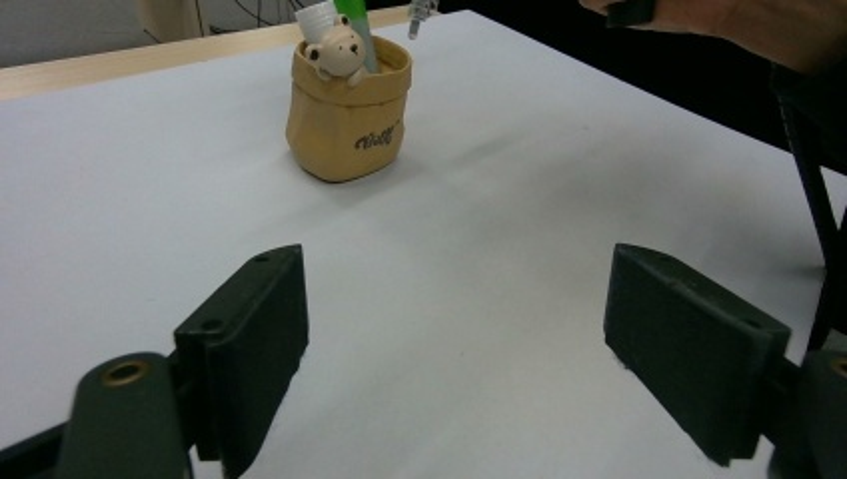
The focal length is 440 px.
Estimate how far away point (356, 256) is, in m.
0.262
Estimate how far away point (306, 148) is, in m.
0.290
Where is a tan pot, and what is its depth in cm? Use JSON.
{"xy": [344, 128], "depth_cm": 27.7}
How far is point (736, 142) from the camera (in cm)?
46.8
